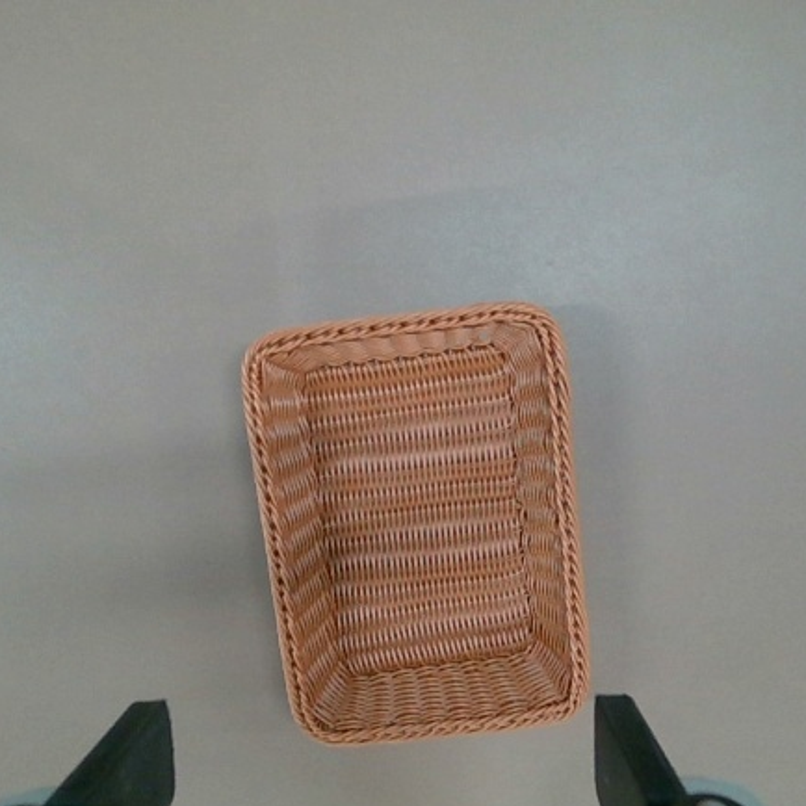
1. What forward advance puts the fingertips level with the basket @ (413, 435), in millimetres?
437 millimetres
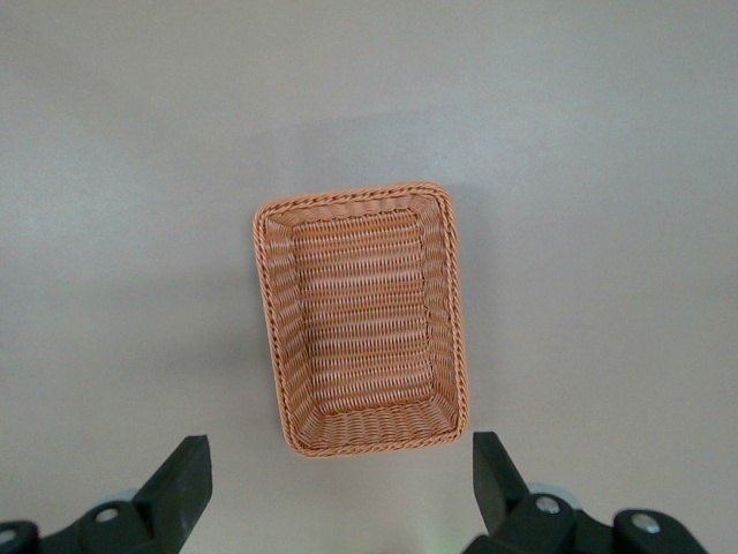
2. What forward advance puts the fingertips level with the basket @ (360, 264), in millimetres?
436 millimetres
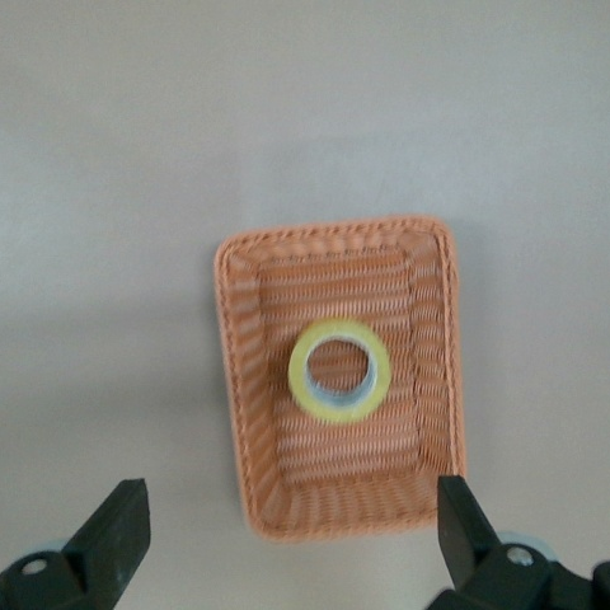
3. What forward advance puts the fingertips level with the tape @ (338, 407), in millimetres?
374 millimetres
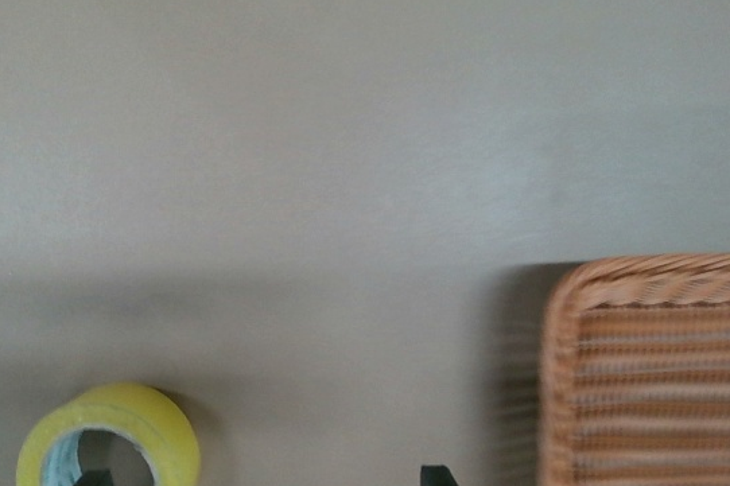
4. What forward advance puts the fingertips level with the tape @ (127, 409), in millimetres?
122 millimetres
